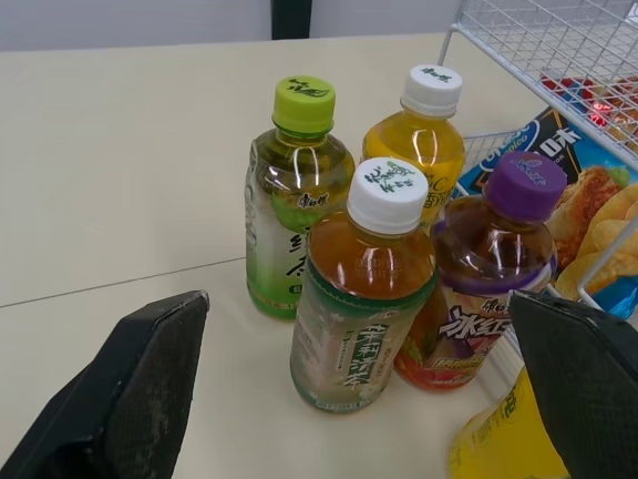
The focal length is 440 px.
width (the purple cap): 1 inch
